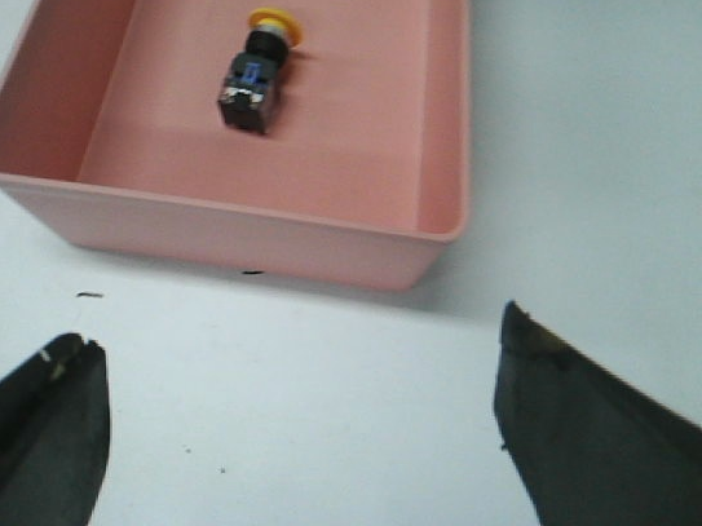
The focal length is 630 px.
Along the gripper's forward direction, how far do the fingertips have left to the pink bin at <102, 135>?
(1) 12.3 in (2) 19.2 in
(1)

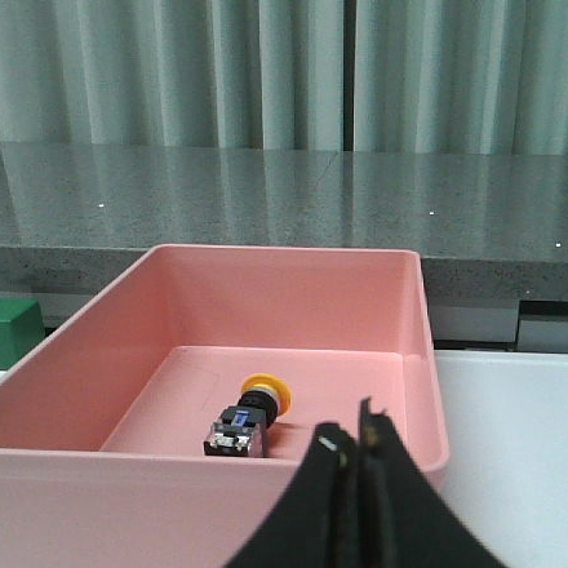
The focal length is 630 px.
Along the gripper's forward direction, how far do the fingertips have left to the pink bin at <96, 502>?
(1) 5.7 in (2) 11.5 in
(1)

